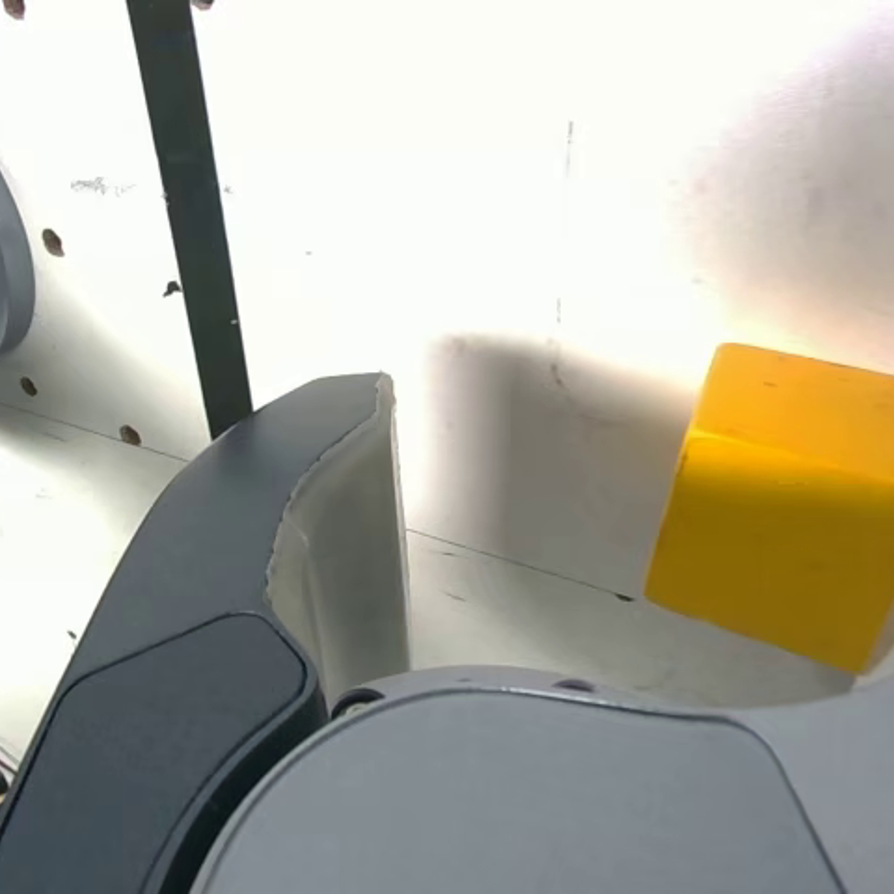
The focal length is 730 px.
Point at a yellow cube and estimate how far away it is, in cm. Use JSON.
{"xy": [799, 501], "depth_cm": 11.8}
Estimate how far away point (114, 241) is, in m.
0.219
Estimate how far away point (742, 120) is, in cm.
13.0
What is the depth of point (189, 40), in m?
0.173
